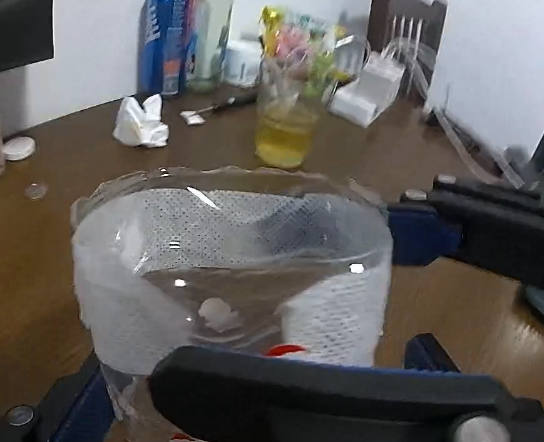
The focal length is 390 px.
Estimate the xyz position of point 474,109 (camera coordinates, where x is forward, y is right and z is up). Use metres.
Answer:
(1.255, 0.755, 0.420)

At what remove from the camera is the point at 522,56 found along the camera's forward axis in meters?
1.057

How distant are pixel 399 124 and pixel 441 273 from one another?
1.180 feet

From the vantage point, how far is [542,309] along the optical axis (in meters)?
0.315

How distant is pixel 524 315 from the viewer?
0.316m

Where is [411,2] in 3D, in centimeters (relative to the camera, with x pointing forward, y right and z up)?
(83.0, 35.8, 56.3)

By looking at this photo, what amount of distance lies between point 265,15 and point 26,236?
50.3 cm

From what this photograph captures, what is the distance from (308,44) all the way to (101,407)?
0.633m

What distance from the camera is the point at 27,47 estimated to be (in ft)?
0.819

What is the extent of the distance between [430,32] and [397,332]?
1031 millimetres

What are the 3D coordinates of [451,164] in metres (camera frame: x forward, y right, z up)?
(0.546, 0.277, 0.088)

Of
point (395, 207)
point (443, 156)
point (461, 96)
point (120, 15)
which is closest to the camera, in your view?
point (395, 207)

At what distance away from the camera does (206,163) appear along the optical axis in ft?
1.351

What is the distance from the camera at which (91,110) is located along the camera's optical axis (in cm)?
47.2

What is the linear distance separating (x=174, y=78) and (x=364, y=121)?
293 mm

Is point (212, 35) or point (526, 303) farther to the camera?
point (212, 35)

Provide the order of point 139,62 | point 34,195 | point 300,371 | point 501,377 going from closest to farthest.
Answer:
point 300,371 < point 501,377 < point 34,195 < point 139,62

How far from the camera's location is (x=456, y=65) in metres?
1.214

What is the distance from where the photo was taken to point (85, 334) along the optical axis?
227 mm

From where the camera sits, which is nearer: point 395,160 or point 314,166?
point 314,166

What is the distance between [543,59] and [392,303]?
1.283 meters

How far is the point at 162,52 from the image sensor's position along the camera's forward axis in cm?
47.9

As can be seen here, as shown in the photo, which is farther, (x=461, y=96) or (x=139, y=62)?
(x=461, y=96)
